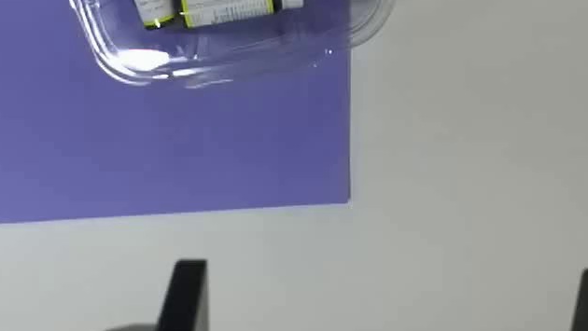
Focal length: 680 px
Please compare pixel x=194, y=318 and pixel x=59, y=192 and say which is nearer to the camera.
1: pixel x=59, y=192 2: pixel x=194, y=318
2
Checking: how far is pixel x=282, y=125 from my camera right now?
1: 1.786m 2: 0.499m 3: 0.944m 4: 0.264m
2
Roughly how far is pixel x=420, y=238 from pixel x=154, y=233 in the actual scene?
1: 0.124m 2: 0.211m
2
Under 0.4m from the camera, pixel x=357, y=128?
1: No 2: Yes
1
So how far away from us is pixel x=420, y=238 in this picture?
1: 0.253m 2: 0.547m
2
What is the depth value of pixel x=154, y=233?
1: 1.058m 2: 0.264m 3: 0.529m
3
